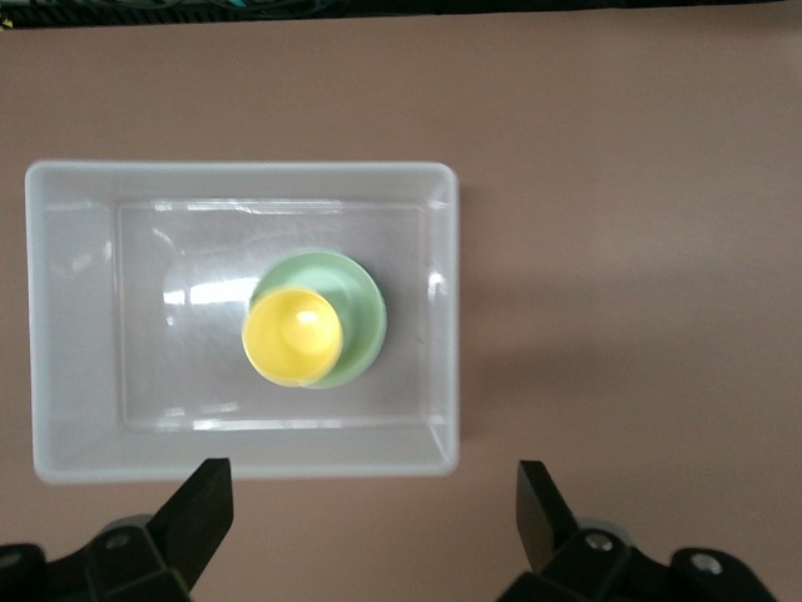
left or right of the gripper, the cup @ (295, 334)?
Left
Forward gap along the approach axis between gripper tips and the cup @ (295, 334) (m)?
0.216 meters
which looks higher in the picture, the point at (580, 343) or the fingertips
The point at (580, 343)
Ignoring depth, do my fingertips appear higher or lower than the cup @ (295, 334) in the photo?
Lower
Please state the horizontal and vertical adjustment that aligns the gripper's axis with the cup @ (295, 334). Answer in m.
Left by 0.075 meters / up by 0.022 meters
